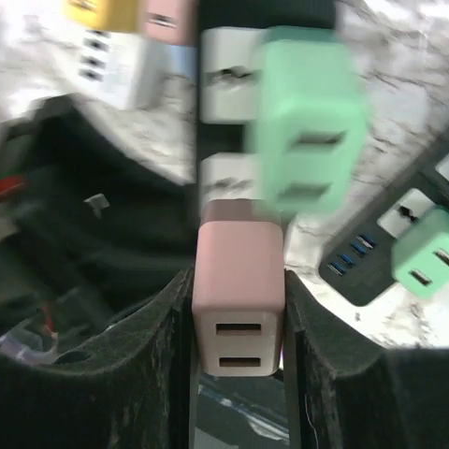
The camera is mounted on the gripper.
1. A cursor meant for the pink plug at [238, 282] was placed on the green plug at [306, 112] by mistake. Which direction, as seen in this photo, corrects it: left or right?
left
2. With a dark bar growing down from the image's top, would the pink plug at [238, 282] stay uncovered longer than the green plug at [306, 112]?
yes
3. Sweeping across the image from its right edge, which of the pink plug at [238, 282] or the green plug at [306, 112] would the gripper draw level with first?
the green plug
